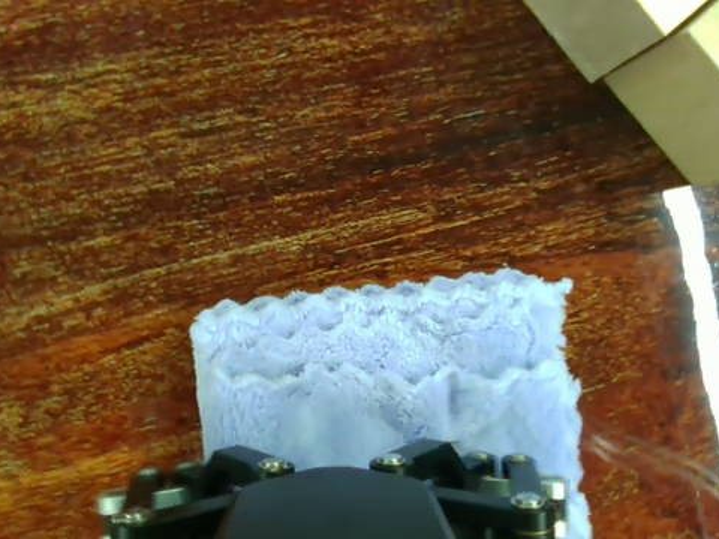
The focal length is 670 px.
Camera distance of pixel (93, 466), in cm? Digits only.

26.3

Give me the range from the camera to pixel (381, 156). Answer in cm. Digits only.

27.5

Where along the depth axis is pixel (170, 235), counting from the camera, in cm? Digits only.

26.6

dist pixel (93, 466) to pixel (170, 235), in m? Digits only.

0.096

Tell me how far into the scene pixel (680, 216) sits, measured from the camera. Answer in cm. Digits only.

28.9

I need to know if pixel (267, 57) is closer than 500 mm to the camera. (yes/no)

yes

